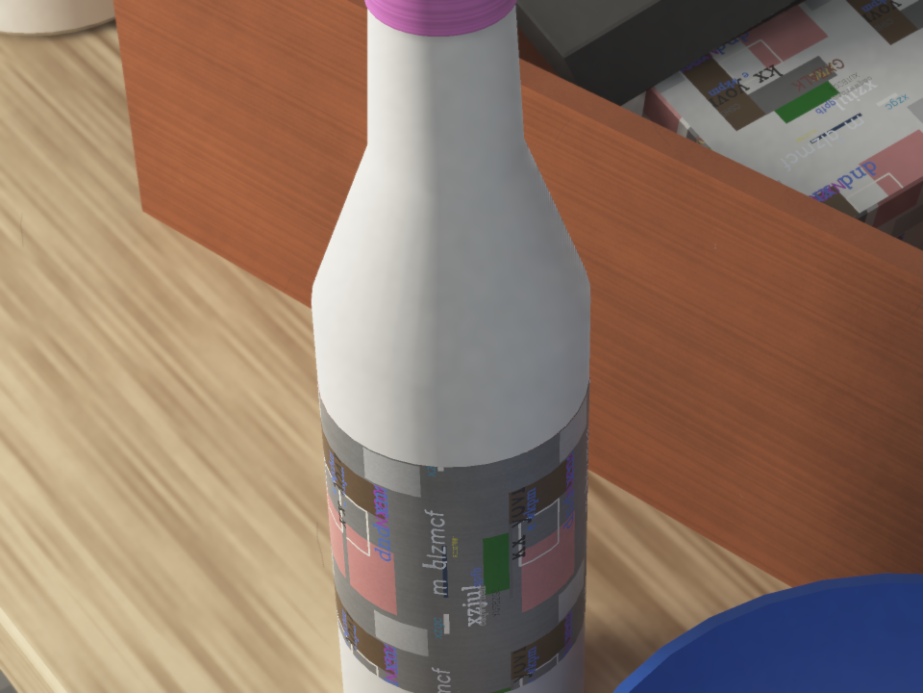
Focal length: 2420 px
- which nearer the spot at pixel (321, 389) vs the spot at pixel (779, 81): The spot at pixel (321, 389)
- the spot at pixel (507, 523) distance from lens: 52.6 cm
- estimated depth of the spot at pixel (840, 338): 57.6 cm
- distance from the spot at pixel (770, 403) to the spot at pixel (319, 508): 13.4 cm
- dist the spot at pixel (334, 674) to the spot at pixel (507, 523): 11.3 cm
- depth to the spot at pixel (770, 403): 60.6 cm
- depth to the spot at pixel (319, 508): 66.6 cm
- distance the spot at pixel (840, 338) to the spot at pixel (779, 81): 10.5 cm
